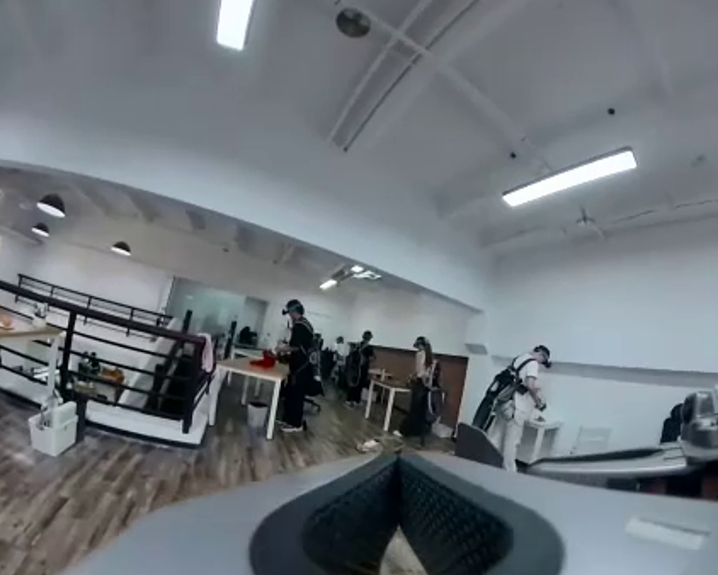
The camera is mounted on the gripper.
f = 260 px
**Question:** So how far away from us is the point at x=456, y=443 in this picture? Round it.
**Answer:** The camera is 1.6 meters from the point at x=456, y=443.

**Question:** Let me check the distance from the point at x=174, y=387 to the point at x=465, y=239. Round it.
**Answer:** They're about 4.3 meters apart.

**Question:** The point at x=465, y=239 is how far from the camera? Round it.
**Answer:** It's roughly 3.8 meters from the lens.

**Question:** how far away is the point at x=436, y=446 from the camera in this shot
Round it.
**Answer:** I'd say 3.2 meters.

